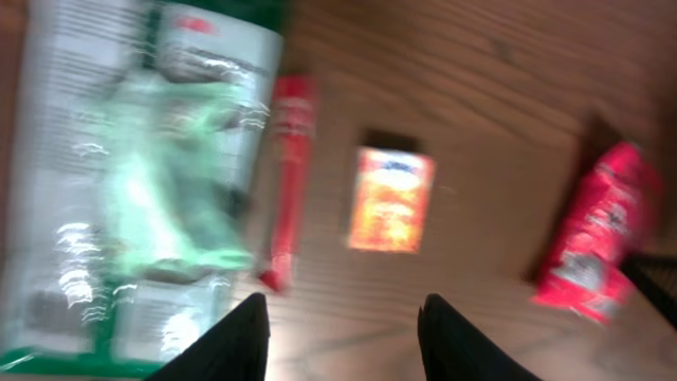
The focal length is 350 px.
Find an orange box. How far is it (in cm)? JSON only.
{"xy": [394, 184], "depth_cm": 25.0}
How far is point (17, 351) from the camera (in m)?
0.23
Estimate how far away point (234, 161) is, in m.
0.24
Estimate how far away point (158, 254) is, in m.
0.20
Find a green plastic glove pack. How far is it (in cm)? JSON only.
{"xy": [142, 122], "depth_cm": 18.2}
